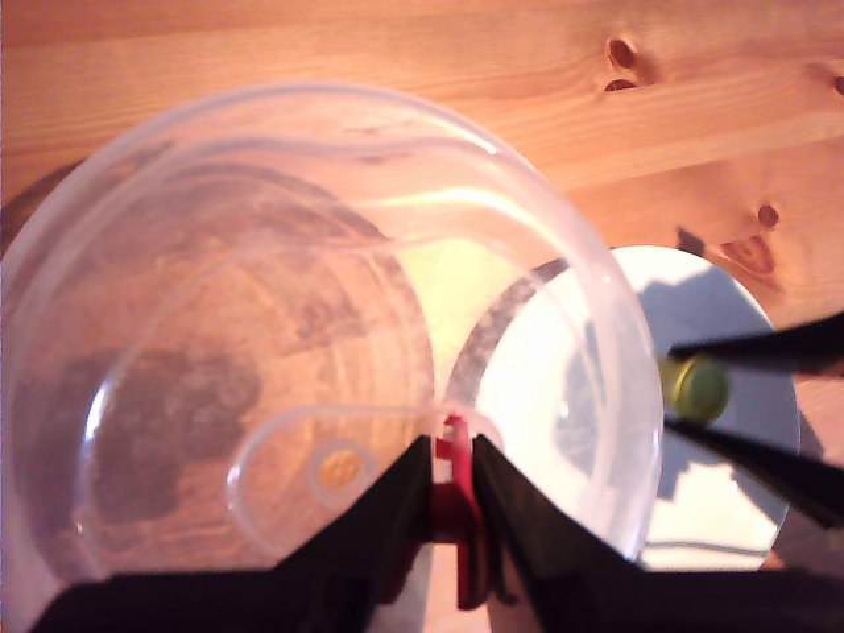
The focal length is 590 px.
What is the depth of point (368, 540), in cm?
8.7
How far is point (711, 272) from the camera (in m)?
0.32
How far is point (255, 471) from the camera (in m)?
0.26
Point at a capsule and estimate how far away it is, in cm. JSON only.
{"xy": [694, 385], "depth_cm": 25.6}
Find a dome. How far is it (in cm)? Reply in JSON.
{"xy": [305, 330], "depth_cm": 26.4}
